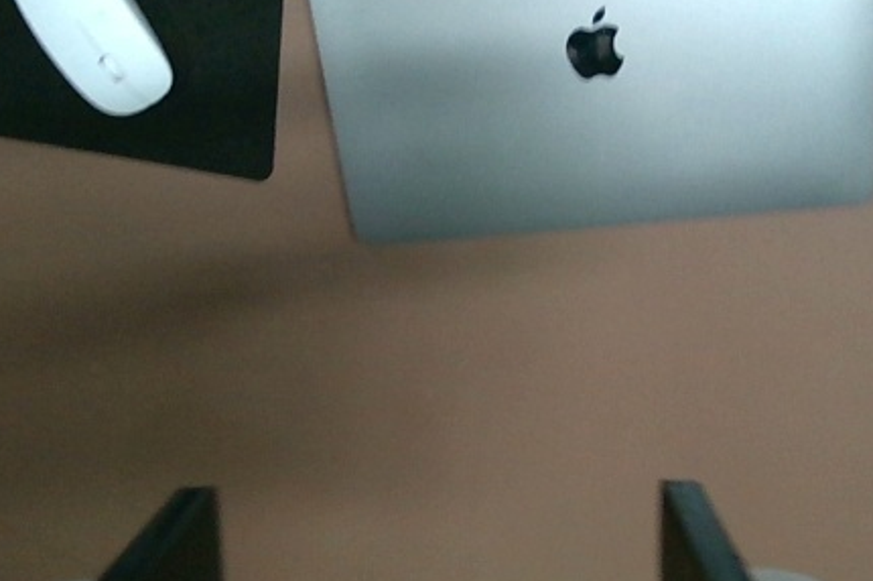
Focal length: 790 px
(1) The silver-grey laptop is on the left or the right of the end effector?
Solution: right
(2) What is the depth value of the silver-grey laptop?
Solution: 427 millimetres
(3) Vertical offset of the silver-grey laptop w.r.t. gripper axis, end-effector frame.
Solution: up by 136 millimetres
